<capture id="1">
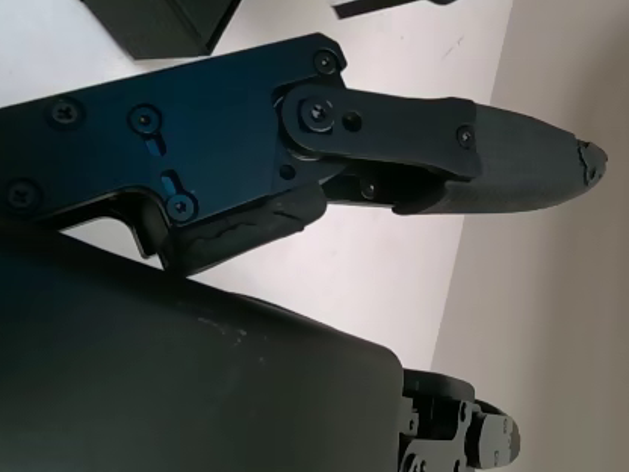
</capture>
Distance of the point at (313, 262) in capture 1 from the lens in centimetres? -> The camera is 36.6 centimetres from the point at (313, 262) in capture 1.
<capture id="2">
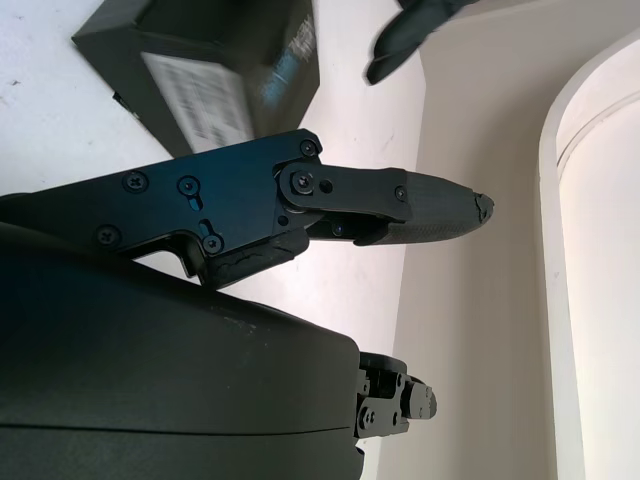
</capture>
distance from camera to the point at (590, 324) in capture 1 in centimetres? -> I'd estimate 64.0 centimetres.
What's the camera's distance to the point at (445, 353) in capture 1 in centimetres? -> 68.8 centimetres from the camera.
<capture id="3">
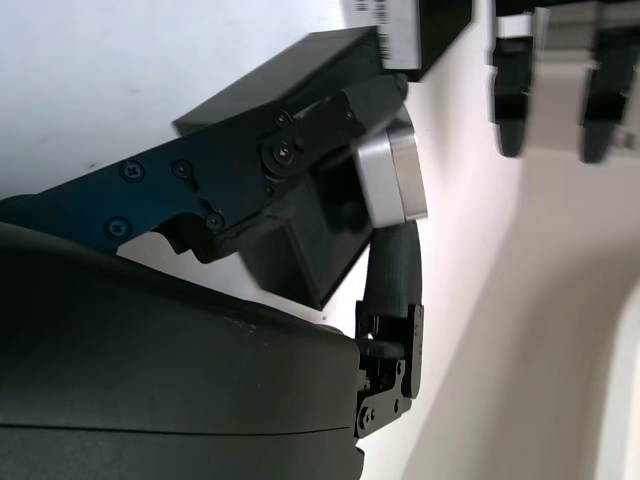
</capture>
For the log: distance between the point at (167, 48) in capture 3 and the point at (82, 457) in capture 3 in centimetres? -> Around 11.2 centimetres.
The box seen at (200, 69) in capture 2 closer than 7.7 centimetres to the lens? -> No
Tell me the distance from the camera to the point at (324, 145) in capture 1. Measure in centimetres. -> About 8.8 centimetres from the camera.
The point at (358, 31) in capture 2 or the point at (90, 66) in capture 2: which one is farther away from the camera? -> I'd go with the point at (358, 31) in capture 2.
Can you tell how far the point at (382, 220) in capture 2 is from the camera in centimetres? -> That's 10.2 centimetres.
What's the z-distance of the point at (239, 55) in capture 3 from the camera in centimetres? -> Somewhere near 14.1 centimetres.
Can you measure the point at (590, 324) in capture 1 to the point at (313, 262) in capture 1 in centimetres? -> Roughly 41.7 centimetres.
